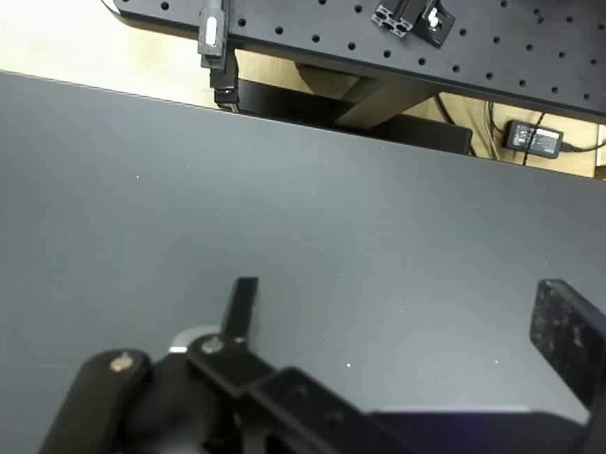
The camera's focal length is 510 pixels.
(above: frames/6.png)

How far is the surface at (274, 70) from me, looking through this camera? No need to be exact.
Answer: 1236 mm.
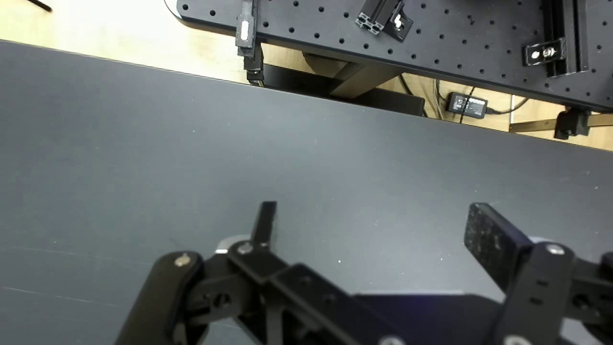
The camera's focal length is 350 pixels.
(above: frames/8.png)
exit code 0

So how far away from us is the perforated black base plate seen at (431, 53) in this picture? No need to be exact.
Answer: 428 mm.
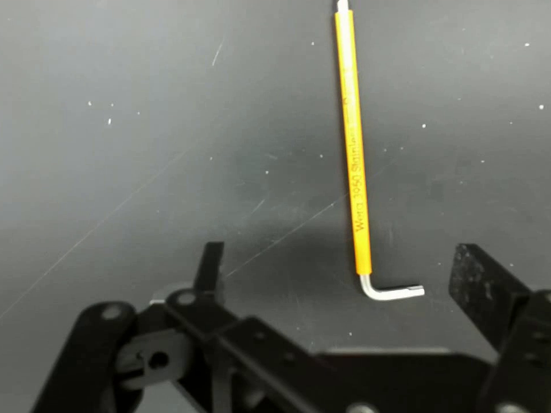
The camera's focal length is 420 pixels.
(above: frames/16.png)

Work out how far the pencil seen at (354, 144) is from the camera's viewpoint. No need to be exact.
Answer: 211 mm.
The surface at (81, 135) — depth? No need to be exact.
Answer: 218 mm.
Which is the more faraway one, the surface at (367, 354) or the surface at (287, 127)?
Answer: The surface at (287, 127).
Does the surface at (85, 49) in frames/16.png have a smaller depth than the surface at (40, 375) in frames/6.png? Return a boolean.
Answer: True
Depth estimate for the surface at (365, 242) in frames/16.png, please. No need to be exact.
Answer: 222 mm.
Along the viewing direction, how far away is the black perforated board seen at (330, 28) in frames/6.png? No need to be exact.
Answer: 421 mm.
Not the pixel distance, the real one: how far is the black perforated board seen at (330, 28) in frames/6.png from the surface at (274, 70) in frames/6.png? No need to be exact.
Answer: 848 mm.
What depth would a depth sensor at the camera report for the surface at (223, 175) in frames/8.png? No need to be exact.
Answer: 450 mm.
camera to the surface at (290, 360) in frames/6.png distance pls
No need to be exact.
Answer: 467 mm.
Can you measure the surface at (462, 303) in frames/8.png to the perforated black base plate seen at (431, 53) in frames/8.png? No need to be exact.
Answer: 397 mm.
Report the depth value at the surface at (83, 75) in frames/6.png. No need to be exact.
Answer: 1252 mm.
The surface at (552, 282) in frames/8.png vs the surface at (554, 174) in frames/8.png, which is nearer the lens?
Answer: The surface at (552, 282) in frames/8.png.
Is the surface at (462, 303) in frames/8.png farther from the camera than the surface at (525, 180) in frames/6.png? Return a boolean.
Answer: False
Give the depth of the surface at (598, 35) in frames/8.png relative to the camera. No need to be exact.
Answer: 452 mm.
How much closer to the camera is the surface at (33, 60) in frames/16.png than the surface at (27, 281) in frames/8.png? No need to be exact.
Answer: 231 mm.
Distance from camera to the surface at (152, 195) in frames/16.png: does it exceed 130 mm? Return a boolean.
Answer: True
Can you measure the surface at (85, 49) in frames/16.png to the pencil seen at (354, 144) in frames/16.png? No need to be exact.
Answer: 142 mm.
